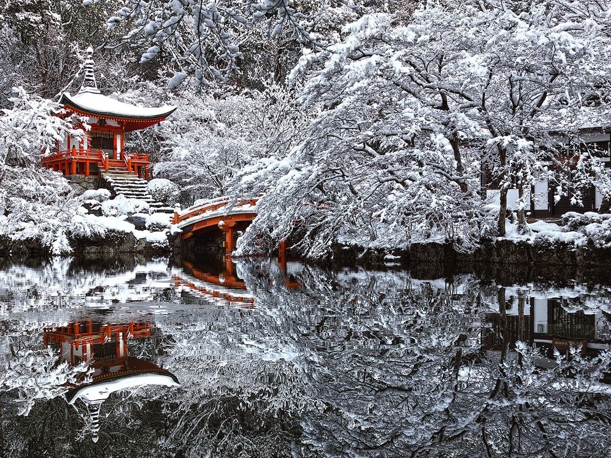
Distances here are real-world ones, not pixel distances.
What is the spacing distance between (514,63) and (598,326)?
293 inches

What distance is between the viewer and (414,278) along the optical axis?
1321cm

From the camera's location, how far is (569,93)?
14.0 metres

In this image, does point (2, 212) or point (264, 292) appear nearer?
point (264, 292)

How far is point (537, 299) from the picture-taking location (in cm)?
942

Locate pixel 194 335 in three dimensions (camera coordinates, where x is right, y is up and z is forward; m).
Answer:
(-1.18, -1.13, 6.71)

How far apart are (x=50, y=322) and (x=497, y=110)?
11194 mm

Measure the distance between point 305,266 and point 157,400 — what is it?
13.1m

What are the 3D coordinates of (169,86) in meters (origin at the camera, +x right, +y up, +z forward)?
(-0.71, 0.75, 3.28)

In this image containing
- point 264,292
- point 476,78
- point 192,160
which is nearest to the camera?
point 264,292

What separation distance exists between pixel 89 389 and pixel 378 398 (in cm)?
206

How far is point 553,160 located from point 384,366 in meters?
11.2

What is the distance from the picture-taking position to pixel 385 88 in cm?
1432

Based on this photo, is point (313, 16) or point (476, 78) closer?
point (313, 16)

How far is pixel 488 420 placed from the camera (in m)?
3.89

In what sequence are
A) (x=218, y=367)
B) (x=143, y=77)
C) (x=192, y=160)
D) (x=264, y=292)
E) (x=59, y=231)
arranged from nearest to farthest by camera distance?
(x=218, y=367) → (x=264, y=292) → (x=59, y=231) → (x=192, y=160) → (x=143, y=77)

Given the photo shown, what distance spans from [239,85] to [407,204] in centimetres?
1981

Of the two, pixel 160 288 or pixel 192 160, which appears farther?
pixel 192 160

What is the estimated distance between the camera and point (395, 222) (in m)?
14.9

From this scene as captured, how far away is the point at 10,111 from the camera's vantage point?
23.3 metres

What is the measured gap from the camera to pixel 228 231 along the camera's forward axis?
71.6 ft

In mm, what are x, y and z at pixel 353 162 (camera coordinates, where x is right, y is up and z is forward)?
(1166, 1626, 15573)

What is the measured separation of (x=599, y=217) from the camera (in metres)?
14.8
